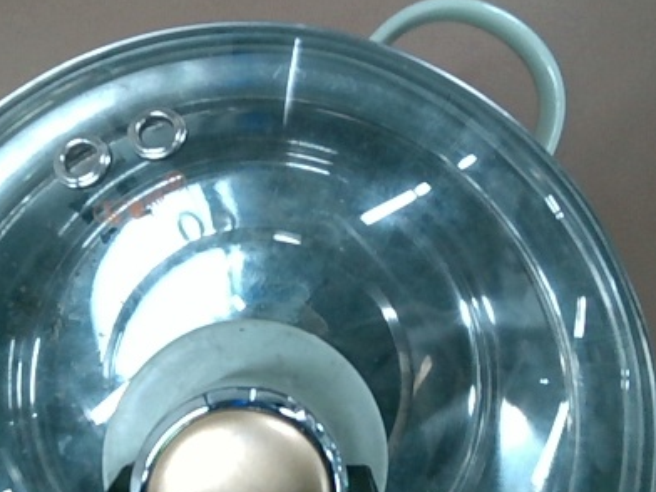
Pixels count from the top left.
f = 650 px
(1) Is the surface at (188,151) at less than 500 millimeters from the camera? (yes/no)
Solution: yes
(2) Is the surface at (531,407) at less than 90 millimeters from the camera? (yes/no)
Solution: no
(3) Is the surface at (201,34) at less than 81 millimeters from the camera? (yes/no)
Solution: no
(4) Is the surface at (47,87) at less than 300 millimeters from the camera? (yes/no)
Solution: yes
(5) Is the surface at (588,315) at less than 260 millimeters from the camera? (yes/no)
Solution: yes
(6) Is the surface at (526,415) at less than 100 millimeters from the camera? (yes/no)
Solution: no
